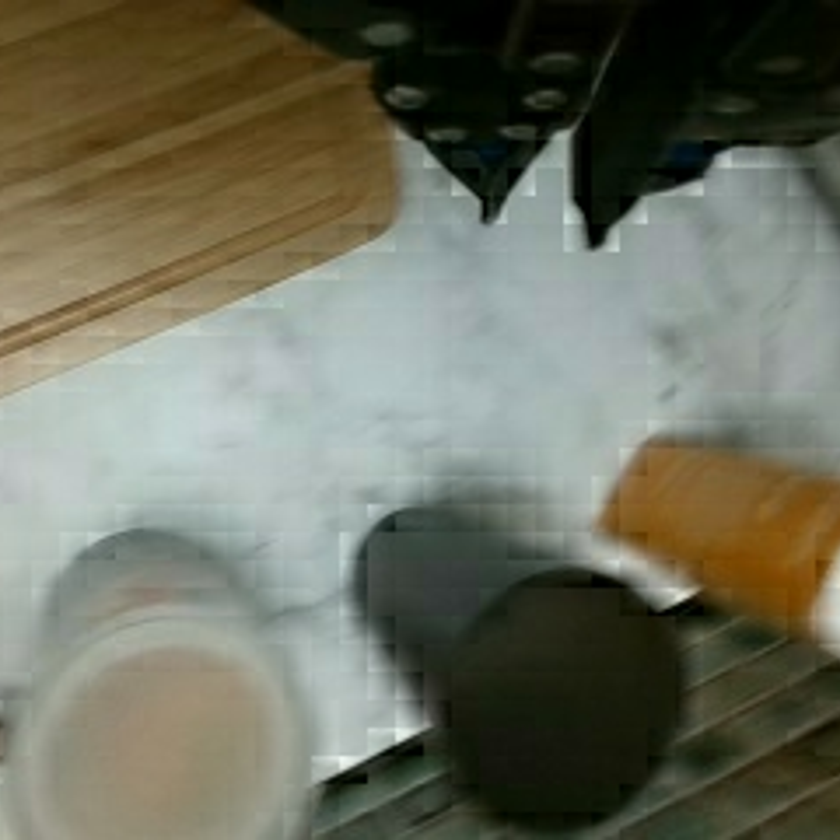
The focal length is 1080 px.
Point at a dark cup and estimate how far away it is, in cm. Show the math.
Pixel: (540, 656)
Opposite edges: (457, 780), (551, 562)
Span in pixels = √((551 − 457)² + (780 − 562)²) = 237 px
Real span ≈ 7.8 cm
Distance = focal length × real span / span in pixels = 1080 × 7.8 / 237 = 35.5 cm
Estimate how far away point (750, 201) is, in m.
0.533
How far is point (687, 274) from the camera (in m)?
0.531
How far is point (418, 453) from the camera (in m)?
0.511
